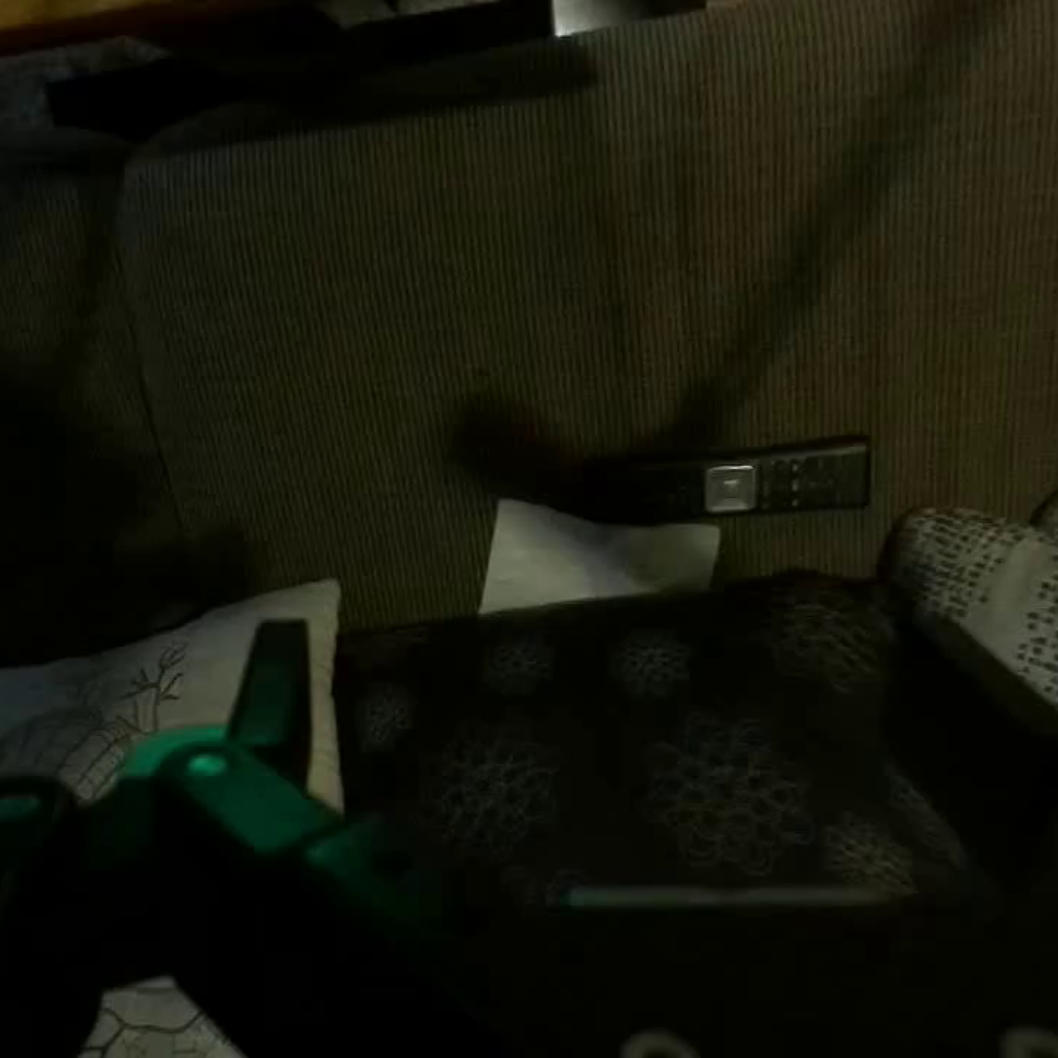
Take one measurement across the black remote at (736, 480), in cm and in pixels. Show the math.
Real size ≈ 19.1 cm
Edges: (587, 492), (868, 471)
Size in pixels = √((868 - 587)² + (492 - 471)²) = 282 px
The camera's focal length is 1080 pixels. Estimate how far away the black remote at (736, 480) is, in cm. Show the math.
Depth = focal length · real size / size in pixels = 1080 · 19.1 / 282 = 73.1 cm
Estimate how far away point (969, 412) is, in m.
0.73
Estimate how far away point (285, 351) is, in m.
0.77
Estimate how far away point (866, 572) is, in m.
0.78
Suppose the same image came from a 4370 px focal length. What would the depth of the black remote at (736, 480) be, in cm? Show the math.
Depth = focal length · real size / size in pixels = 4370 · 19.1 / 282 = 296.0 cm
